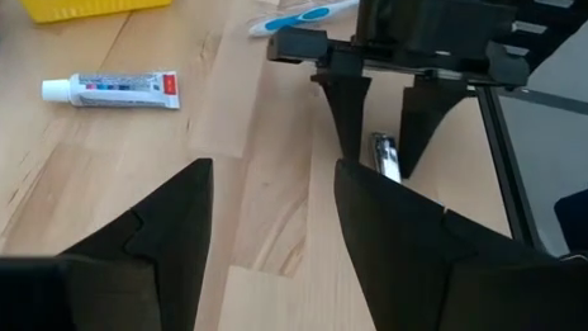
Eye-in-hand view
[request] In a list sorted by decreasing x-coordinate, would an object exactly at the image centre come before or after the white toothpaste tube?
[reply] before
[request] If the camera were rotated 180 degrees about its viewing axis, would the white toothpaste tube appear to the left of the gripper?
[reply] no
